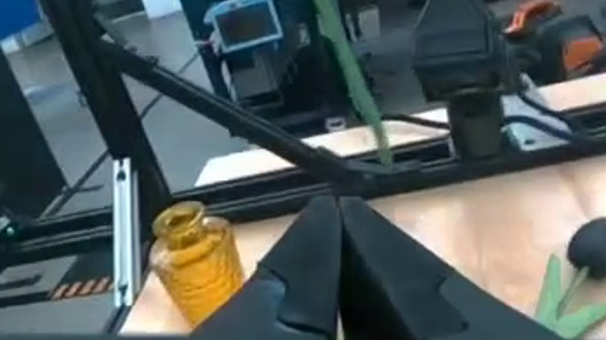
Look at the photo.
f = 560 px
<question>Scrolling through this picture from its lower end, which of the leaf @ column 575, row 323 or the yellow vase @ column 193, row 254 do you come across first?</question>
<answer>the leaf</answer>
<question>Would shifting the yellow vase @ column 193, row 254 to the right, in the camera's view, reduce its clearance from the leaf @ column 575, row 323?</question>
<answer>yes</answer>
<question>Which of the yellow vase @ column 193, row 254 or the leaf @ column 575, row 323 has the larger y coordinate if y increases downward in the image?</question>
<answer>the leaf</answer>
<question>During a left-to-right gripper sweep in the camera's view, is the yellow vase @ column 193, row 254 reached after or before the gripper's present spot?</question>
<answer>before</answer>
